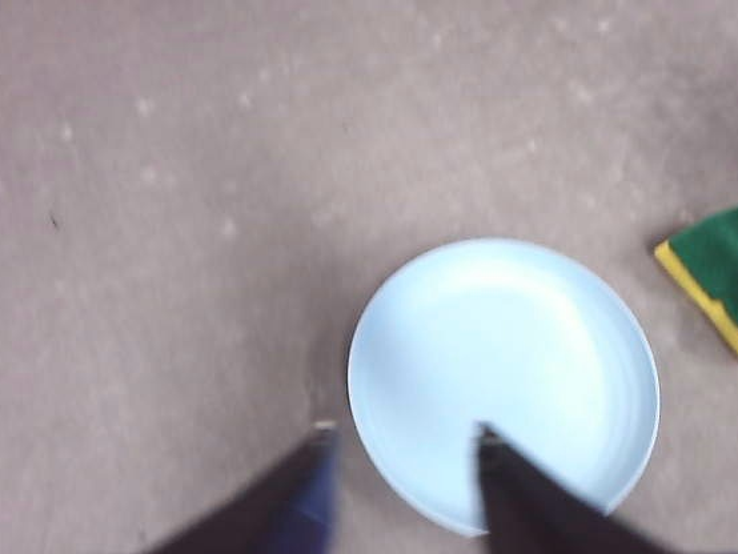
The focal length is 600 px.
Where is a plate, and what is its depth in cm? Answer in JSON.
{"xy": [497, 332], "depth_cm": 42.8}
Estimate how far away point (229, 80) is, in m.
0.53
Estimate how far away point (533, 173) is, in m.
0.50
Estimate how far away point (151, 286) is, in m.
0.44
